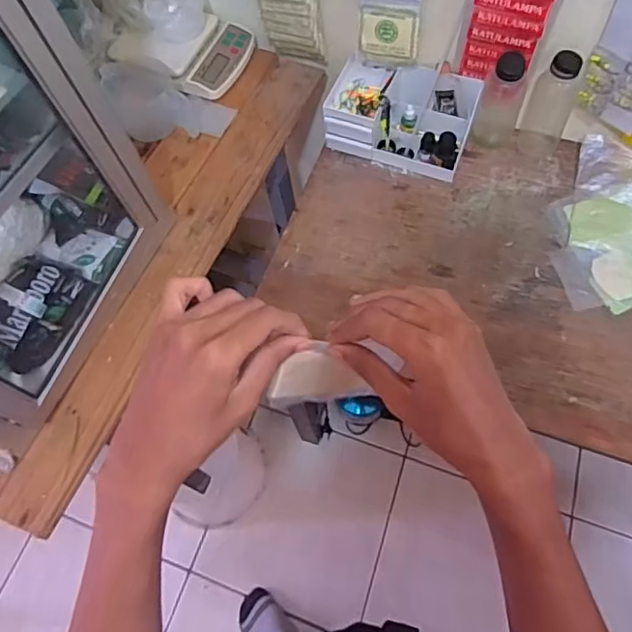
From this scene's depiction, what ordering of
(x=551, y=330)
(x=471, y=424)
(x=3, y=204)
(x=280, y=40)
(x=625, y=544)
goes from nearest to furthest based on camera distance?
(x=471, y=424), (x=3, y=204), (x=551, y=330), (x=280, y=40), (x=625, y=544)

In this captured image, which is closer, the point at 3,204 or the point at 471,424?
the point at 471,424

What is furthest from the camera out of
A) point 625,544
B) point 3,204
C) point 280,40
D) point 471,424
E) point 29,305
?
point 625,544

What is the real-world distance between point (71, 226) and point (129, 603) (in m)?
0.520

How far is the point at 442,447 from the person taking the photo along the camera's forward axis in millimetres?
389

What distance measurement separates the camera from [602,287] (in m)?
0.840

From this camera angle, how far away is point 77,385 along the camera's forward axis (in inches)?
29.85

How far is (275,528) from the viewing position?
1.488 m

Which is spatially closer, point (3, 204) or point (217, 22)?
point (3, 204)

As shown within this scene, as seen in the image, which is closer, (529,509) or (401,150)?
(529,509)

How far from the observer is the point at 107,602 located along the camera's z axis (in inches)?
15.05

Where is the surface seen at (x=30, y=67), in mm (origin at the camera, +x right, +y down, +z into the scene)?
(-262, -230, 504)

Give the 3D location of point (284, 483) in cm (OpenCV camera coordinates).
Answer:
(-7.3, 39.1, 150.3)

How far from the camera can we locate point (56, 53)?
0.518 meters

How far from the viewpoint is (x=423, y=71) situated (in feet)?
3.039

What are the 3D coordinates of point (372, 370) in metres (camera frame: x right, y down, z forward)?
(0.039, 0.033, 0.401)

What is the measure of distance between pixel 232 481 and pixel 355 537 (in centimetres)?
31.8

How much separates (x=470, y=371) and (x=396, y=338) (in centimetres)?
5.1

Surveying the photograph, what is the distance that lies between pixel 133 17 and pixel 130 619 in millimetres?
854

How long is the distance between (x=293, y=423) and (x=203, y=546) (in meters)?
0.337

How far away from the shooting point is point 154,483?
0.367 metres

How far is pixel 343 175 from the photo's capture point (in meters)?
0.949

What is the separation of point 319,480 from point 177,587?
0.386 m
